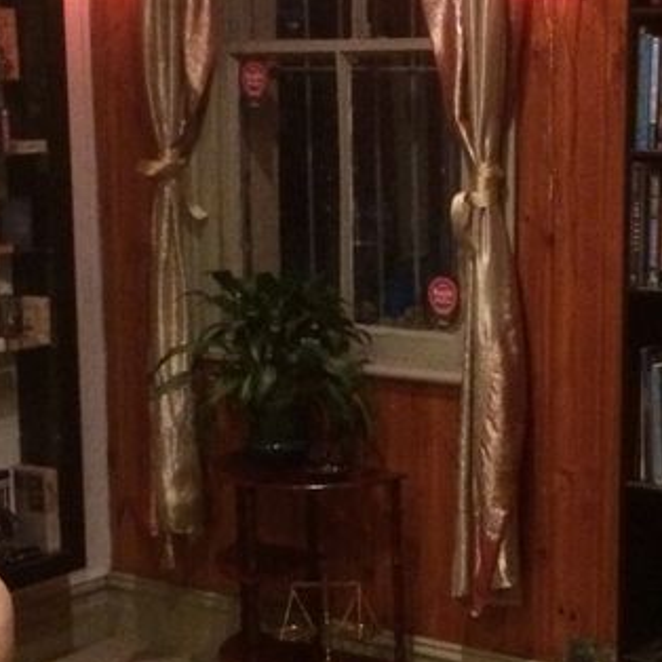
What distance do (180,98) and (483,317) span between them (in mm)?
1134

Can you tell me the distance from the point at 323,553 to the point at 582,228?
1138mm

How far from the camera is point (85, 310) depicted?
193 inches

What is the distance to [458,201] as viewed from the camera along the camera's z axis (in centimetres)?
403

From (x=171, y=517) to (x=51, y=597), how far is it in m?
0.50

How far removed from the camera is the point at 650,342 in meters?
3.63

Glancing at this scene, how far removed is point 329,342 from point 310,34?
2.98 ft

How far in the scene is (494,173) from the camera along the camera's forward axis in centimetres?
399

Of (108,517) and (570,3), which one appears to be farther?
(108,517)

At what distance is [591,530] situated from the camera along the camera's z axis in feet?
13.2

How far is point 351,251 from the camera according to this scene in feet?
15.0

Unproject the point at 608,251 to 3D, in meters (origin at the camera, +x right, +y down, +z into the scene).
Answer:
(0.65, -0.18, 3.90)

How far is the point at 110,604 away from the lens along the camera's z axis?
5053 mm

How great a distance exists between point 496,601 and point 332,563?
519 mm

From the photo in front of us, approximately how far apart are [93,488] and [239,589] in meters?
0.61

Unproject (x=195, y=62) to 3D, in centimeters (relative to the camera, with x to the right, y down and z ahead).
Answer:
(-36, -72, 451)

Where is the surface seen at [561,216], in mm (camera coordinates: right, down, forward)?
(548, -273, 3971)

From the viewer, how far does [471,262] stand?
4.01 meters

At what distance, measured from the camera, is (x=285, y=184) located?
15.5 feet

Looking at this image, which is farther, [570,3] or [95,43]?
[95,43]
